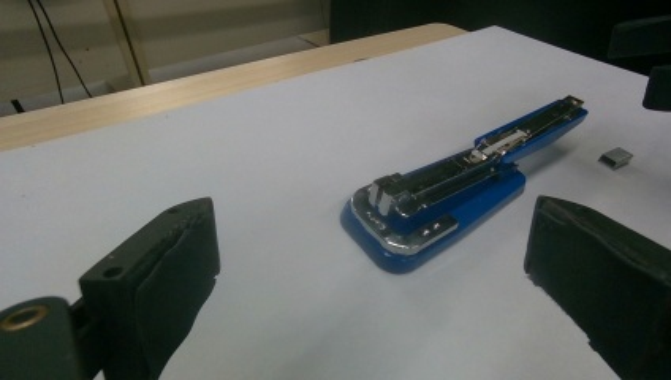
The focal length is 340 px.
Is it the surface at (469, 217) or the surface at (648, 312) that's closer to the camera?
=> The surface at (648, 312)
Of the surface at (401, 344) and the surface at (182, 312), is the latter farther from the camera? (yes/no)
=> No
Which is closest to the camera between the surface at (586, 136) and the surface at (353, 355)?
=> The surface at (353, 355)
